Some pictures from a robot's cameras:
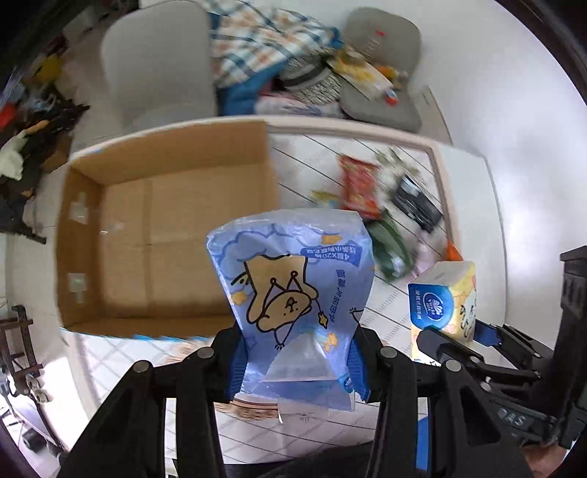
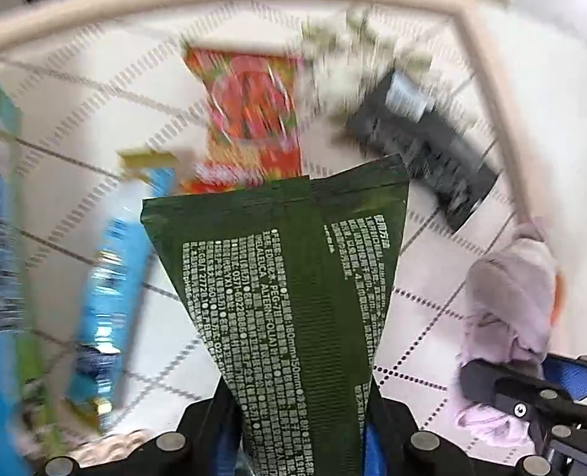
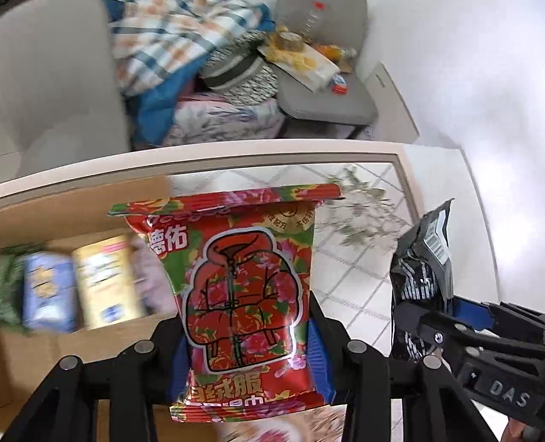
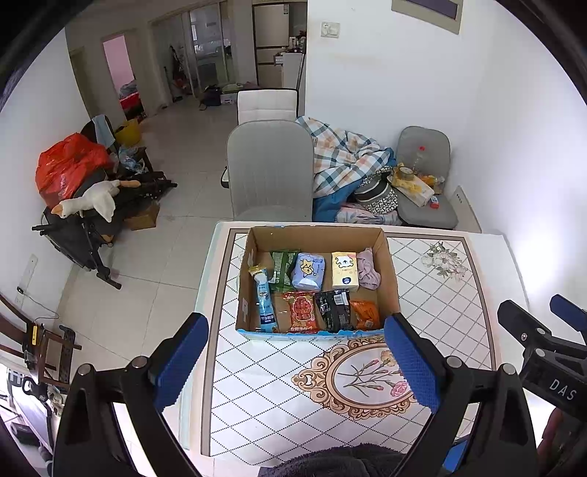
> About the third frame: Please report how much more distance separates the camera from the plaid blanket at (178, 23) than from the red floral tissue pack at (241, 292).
The gap is 50.4 centimetres.
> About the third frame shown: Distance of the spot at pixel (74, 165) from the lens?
It's 28.9 centimetres away.
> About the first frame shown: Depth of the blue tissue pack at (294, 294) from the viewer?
I'd say 9.0 centimetres.
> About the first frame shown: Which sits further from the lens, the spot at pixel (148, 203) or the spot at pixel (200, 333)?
The spot at pixel (148, 203) is further away.
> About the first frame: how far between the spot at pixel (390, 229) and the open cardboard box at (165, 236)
My estimate is 36.1 centimetres.
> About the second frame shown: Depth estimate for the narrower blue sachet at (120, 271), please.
Roughly 19.7 centimetres.
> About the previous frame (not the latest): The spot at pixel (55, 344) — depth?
The depth is 21.6 centimetres.
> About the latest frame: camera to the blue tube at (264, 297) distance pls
I'd estimate 49.3 centimetres.
